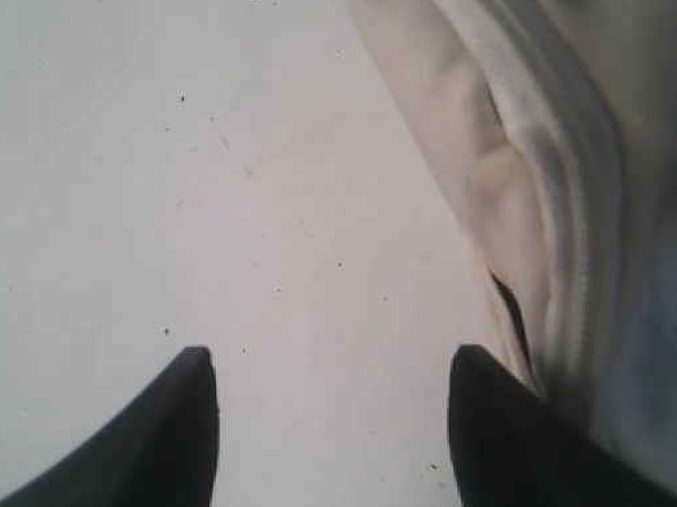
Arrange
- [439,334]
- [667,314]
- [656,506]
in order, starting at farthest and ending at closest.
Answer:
[439,334] > [667,314] > [656,506]

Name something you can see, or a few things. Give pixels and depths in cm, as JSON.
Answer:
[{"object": "white table", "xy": [101, 130], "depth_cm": 30.4}]

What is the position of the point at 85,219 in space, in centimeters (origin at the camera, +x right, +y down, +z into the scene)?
(-11.9, -1.6, 30.5)

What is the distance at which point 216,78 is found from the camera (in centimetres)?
29.2

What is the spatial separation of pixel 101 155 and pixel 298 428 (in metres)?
0.155

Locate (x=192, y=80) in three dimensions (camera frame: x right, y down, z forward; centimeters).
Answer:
(-6.7, -8.0, 29.5)

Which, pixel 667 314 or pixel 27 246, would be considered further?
pixel 27 246

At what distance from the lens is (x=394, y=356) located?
10.93 inches

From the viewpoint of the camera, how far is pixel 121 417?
9.0 cm

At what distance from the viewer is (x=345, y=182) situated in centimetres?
28.1

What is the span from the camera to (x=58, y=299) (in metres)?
0.308

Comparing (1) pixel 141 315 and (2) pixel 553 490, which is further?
(1) pixel 141 315

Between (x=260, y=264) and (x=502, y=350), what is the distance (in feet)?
0.356

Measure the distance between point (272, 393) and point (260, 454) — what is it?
0.027 metres

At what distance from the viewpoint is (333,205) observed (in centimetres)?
28.2

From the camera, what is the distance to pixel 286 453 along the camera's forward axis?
0.287 meters

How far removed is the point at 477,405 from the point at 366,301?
17.8cm

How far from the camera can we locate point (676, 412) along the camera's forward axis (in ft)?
0.739
